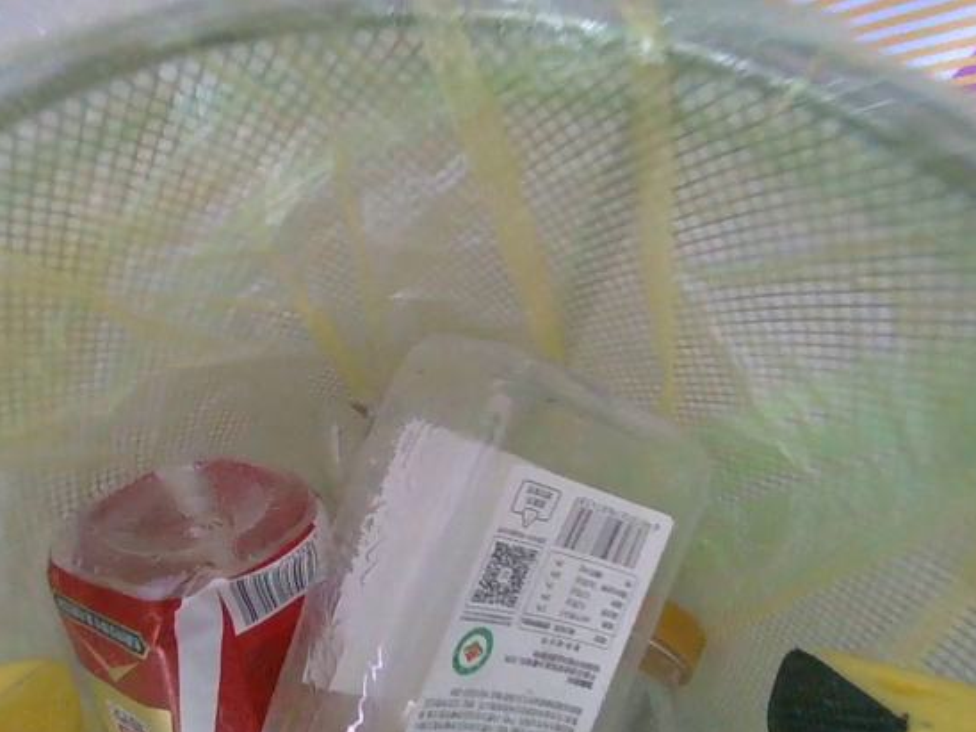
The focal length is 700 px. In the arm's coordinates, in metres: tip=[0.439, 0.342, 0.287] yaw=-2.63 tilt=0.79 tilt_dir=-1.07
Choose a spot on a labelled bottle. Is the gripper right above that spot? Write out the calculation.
Labelled bottle: at (415, 727)
Going straight down, the gripper lands at: (422, 682)
Offset right in the image ~ -0.001 m
Offset up in the image ~ -0.011 m
Image right, in the arm's axes = (cos(yaw), sin(yaw)) = (cos(-2.63), sin(-2.63)) = (-0.872, -0.490)
Image up, in the arm's axes = (-sin(yaw), cos(yaw)) = (0.490, -0.872)
Move = offset right * image right + offset up * image up = -0.001 * (-0.872, -0.490) + (-0.011) * (0.490, -0.872) = (-0.005, 0.010) m
New position = tip + move = (0.439, 0.342) + (-0.005, 0.010) = (0.434, 0.352) m
Distance to move = sqrt((-0.005)**2 + 0.010**2) = 0.011 m
Lined up (within 0.02 m)? 0.011 < 0.02, so yes
